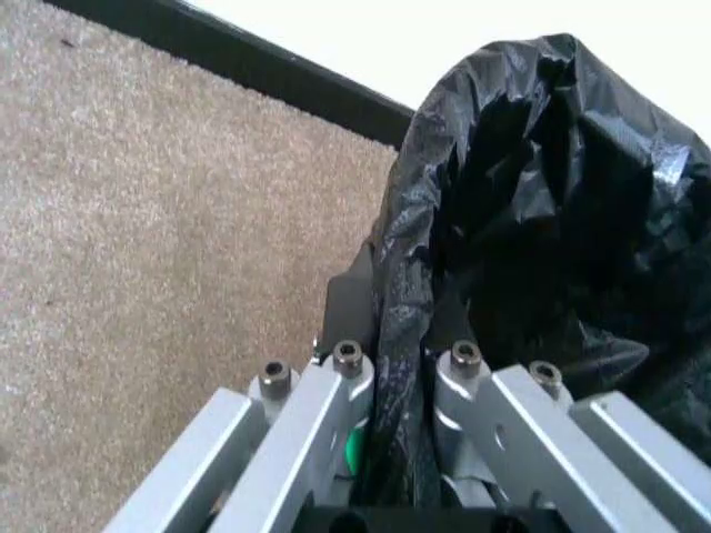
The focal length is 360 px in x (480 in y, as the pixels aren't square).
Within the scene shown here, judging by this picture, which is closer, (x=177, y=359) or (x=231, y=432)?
(x=231, y=432)

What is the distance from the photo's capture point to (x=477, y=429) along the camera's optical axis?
8.2 centimetres

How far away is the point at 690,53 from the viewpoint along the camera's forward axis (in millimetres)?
394

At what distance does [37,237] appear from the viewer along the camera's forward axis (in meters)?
0.28

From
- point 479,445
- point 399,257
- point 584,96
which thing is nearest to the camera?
point 479,445

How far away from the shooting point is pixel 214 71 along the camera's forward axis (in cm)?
40.5

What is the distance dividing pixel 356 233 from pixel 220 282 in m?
0.16

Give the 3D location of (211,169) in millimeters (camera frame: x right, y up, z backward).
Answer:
(-145, 78, -372)

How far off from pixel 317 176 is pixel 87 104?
0.761ft

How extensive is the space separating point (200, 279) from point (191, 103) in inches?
6.08

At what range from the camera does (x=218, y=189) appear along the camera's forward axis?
1.210ft

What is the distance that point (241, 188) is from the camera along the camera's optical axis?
0.38 meters

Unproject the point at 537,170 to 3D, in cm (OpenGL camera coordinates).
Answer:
(8.3, 3.3, -15.7)

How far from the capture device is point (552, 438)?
6.4 centimetres

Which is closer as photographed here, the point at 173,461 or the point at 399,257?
the point at 173,461

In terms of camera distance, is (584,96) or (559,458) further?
(584,96)

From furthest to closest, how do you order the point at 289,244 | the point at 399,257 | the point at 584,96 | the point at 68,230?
the point at 289,244, the point at 68,230, the point at 584,96, the point at 399,257

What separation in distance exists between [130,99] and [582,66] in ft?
1.27

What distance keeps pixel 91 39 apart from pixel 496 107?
40.9 centimetres

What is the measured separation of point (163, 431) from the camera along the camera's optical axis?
0.914ft

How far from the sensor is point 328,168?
0.44 metres

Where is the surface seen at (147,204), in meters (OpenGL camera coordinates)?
(-0.190, 0.045, -0.332)
